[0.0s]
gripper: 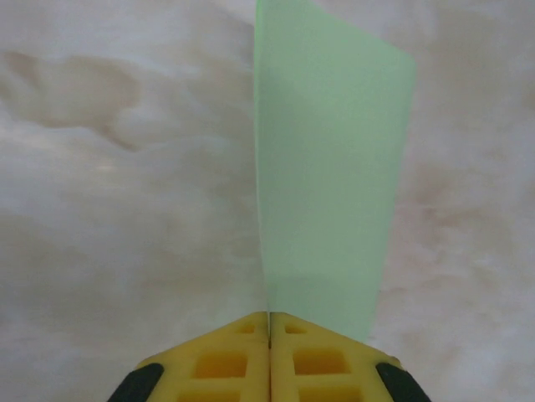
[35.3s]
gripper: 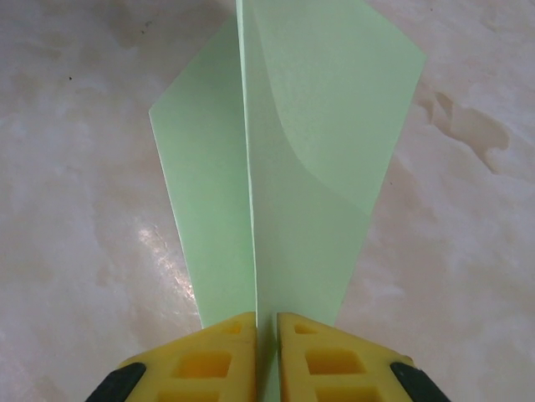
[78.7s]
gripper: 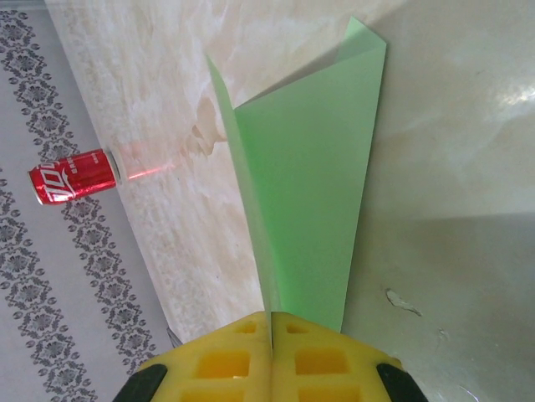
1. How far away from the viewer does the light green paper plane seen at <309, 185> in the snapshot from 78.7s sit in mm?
roughly 110 millimetres
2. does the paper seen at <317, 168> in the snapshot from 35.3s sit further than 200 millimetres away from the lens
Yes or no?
no
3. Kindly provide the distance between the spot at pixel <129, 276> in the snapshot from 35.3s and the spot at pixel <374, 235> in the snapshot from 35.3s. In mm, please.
roughly 88 millimetres
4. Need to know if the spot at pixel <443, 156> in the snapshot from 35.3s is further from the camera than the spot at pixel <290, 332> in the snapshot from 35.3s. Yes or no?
yes
